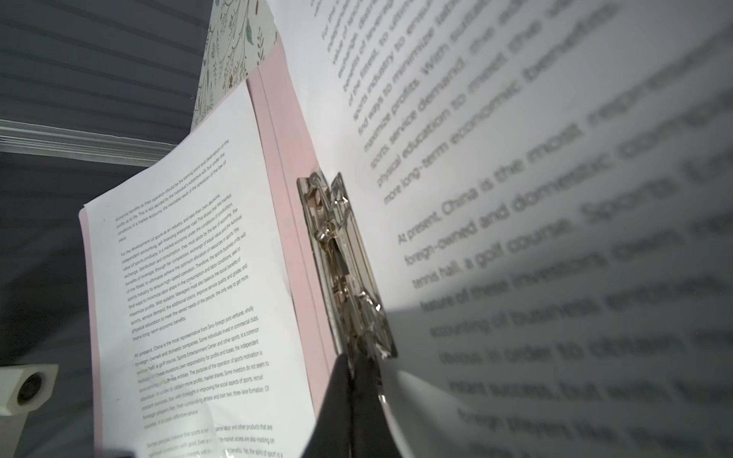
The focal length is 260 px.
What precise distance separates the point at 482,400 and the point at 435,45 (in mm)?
90

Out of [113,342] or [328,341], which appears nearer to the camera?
[328,341]

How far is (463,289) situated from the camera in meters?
0.071

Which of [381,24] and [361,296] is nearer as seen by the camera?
[381,24]

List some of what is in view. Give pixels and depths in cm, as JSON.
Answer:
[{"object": "clip", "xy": [341, 262], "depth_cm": 11.3}]

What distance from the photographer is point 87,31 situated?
1.312 feet

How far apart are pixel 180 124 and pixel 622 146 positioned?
0.769m

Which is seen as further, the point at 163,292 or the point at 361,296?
the point at 163,292

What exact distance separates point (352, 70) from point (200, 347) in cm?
17.6

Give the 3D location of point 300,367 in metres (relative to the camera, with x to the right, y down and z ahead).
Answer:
(-0.026, 0.069, 0.130)

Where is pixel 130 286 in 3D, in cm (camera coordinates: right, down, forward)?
(-17.5, 4.7, 20.3)

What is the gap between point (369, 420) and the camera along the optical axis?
64 millimetres

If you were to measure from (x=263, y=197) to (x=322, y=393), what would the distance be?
10.4 cm

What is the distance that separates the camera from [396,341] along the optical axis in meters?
0.090

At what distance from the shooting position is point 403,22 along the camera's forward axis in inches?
2.98

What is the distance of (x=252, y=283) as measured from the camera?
6.04 inches

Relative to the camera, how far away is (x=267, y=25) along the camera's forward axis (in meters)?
0.186

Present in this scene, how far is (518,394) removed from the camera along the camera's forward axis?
0.204ft
